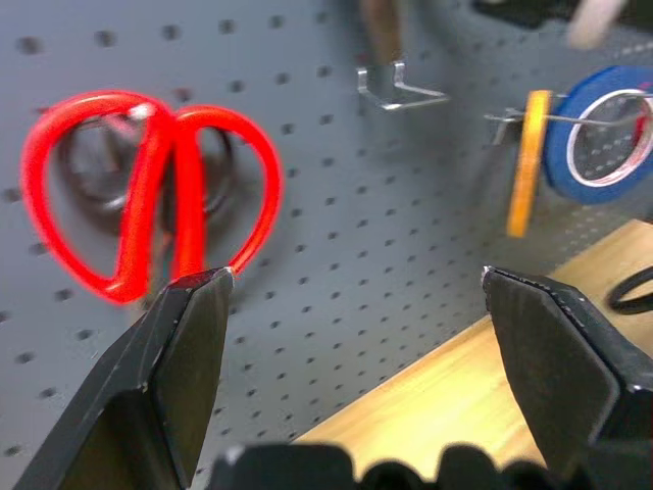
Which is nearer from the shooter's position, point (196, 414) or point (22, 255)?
point (196, 414)

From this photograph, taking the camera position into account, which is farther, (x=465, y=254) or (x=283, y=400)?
(x=465, y=254)

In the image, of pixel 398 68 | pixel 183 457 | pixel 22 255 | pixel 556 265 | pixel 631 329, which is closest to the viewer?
pixel 183 457

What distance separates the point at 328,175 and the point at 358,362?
174 millimetres

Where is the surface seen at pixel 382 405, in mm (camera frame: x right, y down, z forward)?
(49, 139, 349)

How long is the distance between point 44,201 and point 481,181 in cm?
28.7

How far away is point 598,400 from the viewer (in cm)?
6.4

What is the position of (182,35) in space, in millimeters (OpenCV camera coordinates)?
(-58, -86, 162)

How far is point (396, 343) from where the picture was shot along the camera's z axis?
0.35 m

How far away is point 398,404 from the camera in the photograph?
349mm

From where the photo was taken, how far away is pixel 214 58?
173mm

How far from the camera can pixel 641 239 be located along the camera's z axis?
526 millimetres

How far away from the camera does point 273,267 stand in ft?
0.79

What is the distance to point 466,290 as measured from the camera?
1.256ft

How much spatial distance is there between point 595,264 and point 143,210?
51.9cm

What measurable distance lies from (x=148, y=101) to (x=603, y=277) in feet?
1.69

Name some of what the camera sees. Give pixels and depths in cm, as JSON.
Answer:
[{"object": "empty metal hook", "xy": [399, 82], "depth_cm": 22.9}]

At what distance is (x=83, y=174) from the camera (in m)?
0.16
